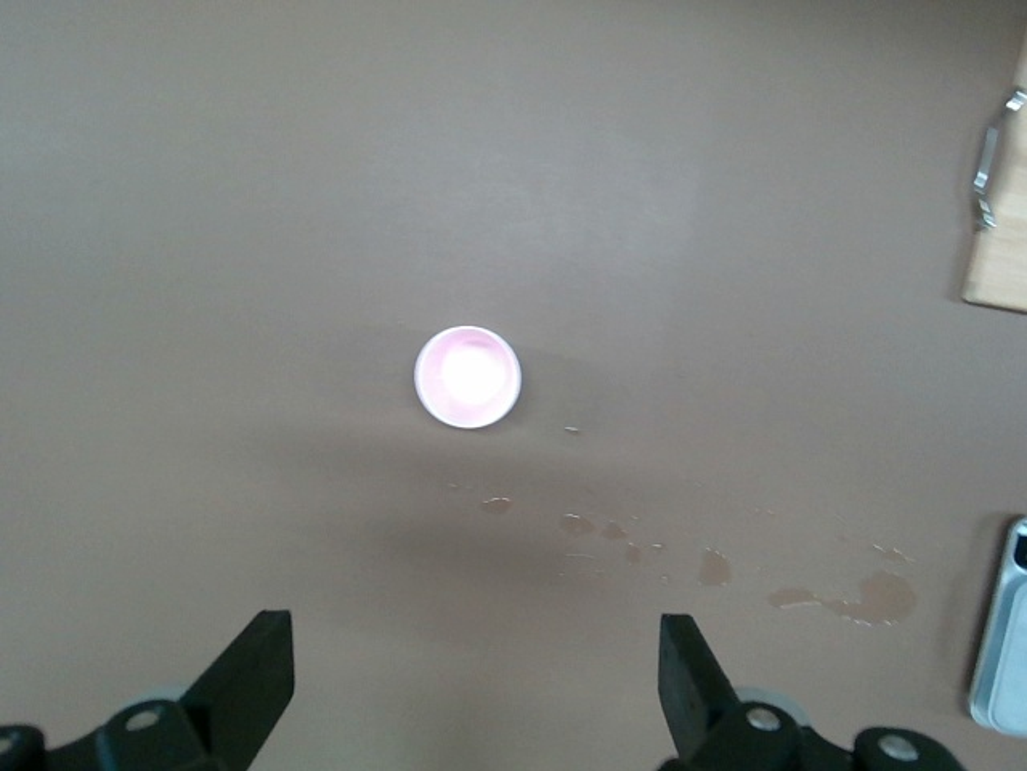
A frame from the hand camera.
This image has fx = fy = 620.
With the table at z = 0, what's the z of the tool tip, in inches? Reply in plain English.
The tips are 15.4 inches up.

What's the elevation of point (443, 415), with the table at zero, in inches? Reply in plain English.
It's 0.8 inches up.

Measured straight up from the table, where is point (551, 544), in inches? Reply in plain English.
It's 0.0 inches up.

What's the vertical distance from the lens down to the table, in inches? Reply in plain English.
The camera is at 21.5 inches.

